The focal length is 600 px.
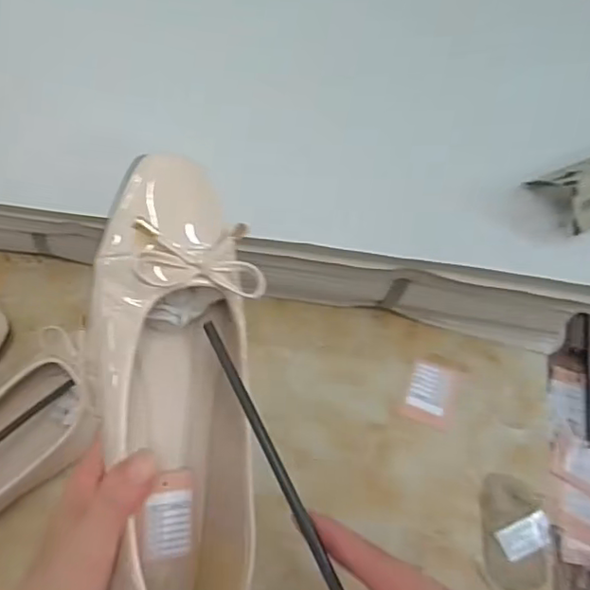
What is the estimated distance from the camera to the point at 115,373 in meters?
0.279

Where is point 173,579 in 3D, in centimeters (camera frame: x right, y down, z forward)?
(-6.8, 15.3, 31.7)

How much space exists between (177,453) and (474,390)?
25.2 cm

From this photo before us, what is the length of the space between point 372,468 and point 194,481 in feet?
0.544

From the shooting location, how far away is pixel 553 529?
0.467 meters

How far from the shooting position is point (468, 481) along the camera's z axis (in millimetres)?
461

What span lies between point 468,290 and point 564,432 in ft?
0.435

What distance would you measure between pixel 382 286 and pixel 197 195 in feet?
0.622

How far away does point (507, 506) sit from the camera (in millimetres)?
462

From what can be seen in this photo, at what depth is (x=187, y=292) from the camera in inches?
12.23

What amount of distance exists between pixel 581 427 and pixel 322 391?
0.194 m

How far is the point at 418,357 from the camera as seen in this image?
1.595ft

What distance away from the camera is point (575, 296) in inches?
17.65

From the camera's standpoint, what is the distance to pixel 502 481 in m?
0.467

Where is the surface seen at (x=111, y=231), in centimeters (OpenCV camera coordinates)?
(-9.5, -3.2, 29.1)

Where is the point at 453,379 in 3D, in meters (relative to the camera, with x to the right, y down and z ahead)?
(0.111, 0.063, 0.483)

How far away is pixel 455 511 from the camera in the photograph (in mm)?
453

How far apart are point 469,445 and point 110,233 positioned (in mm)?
313
